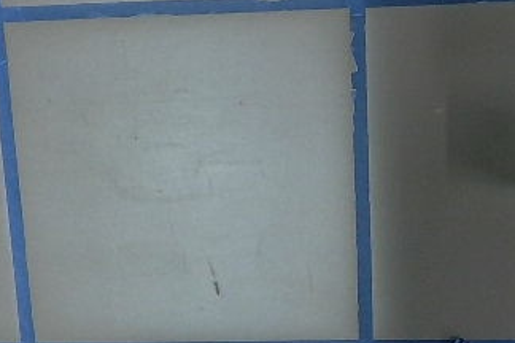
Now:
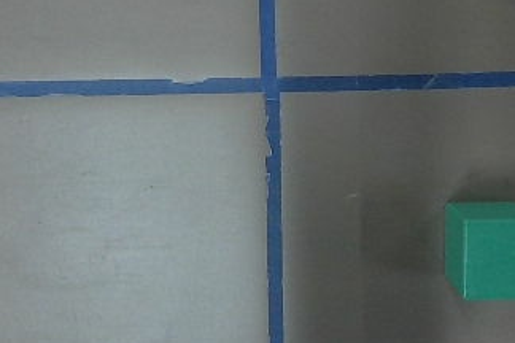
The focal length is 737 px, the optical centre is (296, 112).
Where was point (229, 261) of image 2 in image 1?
[317, 175]
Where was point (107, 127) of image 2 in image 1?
[197, 46]
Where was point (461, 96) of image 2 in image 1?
out of view
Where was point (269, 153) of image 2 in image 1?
[355, 69]
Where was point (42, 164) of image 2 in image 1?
[136, 82]
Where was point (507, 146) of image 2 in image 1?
out of view
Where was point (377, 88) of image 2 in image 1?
[463, 0]
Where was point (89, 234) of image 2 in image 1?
[183, 149]
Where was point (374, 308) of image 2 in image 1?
[460, 221]
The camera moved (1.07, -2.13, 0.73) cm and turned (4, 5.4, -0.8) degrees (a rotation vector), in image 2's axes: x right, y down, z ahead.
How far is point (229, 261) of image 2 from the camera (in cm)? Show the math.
In image 1: (317, 175)
Lens distortion: small
Without the rotation = (317, 175) rotated by (-4, -5.4, 0.8) degrees = (246, 227)
Parallax in y = 227 - 261 = -34 px
Pixels from centre = 227 - 112 = 115 px
Depth = (focal length * move down - pixels from centre * move ahead) / parallax = (737 * (-2.13) - 115 * 0.73) / (-34) = (-1569.81 - 83.95) / (-34) = -1653.76 / (-34) = 48.6 cm
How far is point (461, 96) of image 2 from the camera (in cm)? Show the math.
In image 1: out of view, so can't triangulate
Depth by eye ~ 47.6 cm
